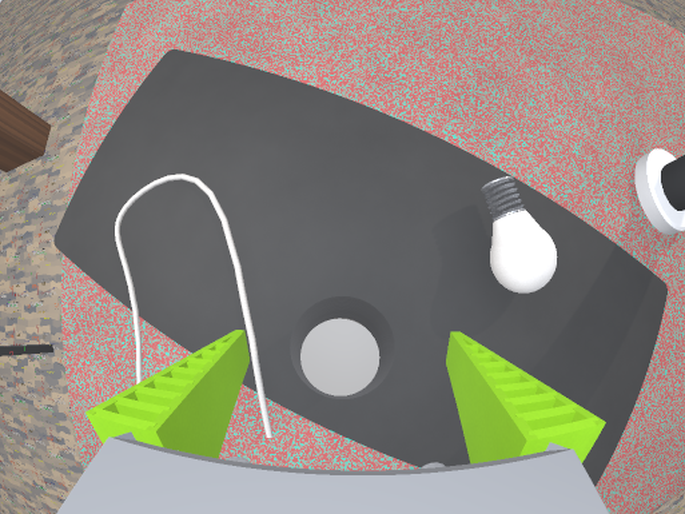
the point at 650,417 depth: 205 millimetres
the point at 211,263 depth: 239 millimetres
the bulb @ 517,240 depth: 192 millimetres
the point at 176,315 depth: 233 millimetres
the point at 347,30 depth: 275 millimetres
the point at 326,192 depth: 245 millimetres
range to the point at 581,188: 243 millimetres
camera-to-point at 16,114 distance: 1025 millimetres
